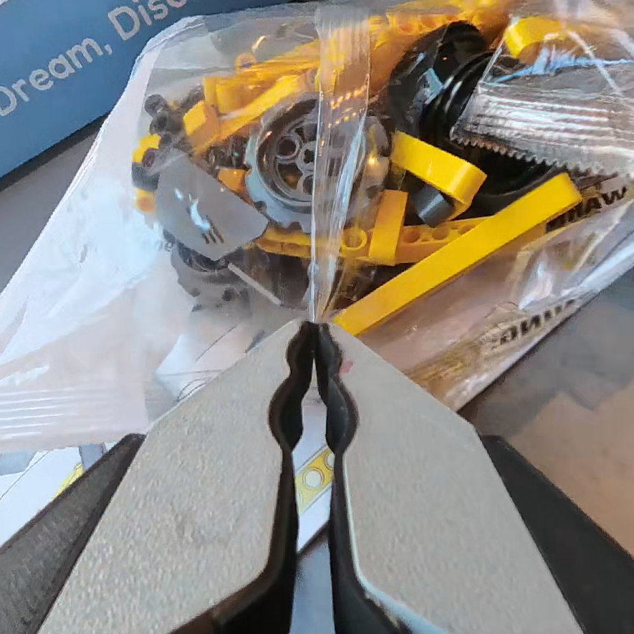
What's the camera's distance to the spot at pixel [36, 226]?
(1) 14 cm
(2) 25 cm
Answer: (2)
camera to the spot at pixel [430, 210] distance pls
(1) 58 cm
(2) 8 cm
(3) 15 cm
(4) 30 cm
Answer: (3)
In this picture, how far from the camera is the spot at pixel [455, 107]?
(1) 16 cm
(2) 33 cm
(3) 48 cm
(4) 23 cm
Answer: (1)
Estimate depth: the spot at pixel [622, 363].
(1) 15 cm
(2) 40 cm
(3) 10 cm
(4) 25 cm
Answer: (1)
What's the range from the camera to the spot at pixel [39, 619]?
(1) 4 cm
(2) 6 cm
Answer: (2)
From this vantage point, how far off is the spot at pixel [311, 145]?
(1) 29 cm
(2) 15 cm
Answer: (2)
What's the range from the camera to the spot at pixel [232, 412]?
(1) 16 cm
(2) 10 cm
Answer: (2)
